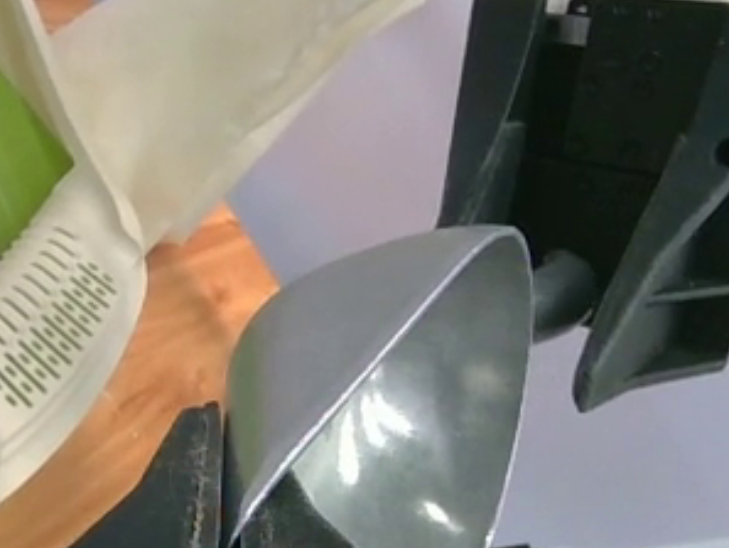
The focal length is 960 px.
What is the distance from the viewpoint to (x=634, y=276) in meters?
0.251

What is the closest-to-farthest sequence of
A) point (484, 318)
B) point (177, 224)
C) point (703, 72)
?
point (484, 318) → point (703, 72) → point (177, 224)

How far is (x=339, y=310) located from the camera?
150 millimetres

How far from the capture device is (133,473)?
56.8 cm

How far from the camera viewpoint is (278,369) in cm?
13.6

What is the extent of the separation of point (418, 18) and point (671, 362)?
2.019ft

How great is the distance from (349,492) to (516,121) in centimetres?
15.4

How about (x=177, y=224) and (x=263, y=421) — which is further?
(x=177, y=224)

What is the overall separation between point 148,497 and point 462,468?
4.45 inches

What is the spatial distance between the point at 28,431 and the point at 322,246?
0.534 meters

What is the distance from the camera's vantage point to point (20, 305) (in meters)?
0.435

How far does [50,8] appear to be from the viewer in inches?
31.29

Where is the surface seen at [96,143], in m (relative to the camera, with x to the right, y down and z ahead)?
(-0.149, -0.072, 0.524)

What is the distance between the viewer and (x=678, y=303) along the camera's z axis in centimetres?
28.3

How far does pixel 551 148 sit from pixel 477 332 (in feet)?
0.398

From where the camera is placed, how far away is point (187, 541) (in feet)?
0.298

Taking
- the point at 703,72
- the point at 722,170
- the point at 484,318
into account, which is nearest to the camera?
the point at 484,318

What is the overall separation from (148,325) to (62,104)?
0.202 metres

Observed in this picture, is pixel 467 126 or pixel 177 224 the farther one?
pixel 177 224

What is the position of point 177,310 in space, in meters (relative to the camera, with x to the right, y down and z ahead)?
(-0.139, 0.027, 0.703)

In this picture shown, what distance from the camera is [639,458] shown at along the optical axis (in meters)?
0.873

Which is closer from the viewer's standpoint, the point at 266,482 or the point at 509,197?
the point at 266,482

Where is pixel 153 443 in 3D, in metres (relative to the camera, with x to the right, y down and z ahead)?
(-0.135, 0.108, 0.598)
